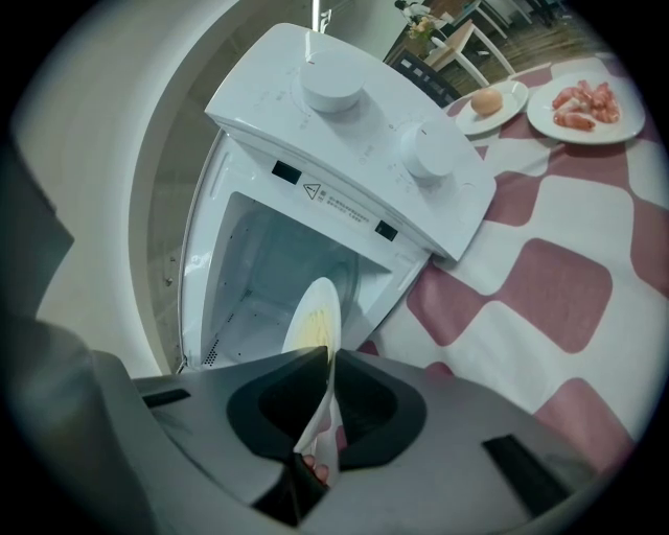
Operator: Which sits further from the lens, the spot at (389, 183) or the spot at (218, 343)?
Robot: spot at (218, 343)
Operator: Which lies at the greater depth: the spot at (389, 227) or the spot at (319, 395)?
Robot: spot at (389, 227)
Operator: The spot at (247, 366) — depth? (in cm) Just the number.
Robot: 6.5
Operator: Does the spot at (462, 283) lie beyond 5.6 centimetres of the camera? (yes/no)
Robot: yes
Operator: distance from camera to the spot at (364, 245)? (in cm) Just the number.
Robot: 14.1
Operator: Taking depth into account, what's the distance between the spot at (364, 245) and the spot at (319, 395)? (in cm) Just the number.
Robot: 12.5
